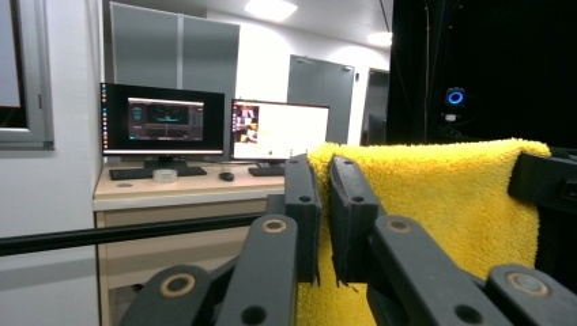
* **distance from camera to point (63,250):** 1.1 m.
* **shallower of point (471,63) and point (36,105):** Point (36,105).
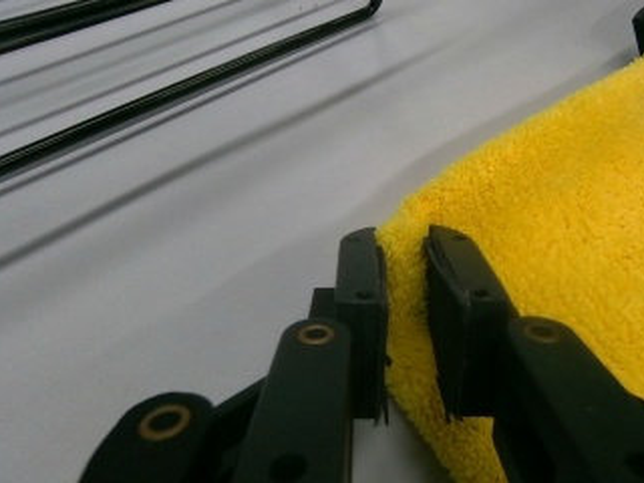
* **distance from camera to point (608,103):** 0.1 m.
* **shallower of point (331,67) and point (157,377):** Point (157,377).
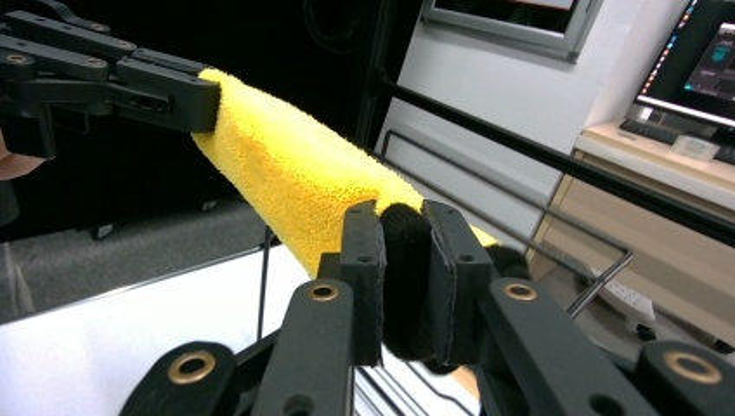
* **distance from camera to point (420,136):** 1.7 m.
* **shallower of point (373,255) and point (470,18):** Point (373,255).
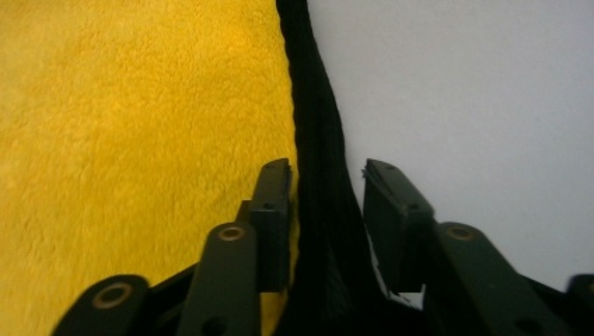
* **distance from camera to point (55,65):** 0.1 m.
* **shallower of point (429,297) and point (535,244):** Point (429,297).
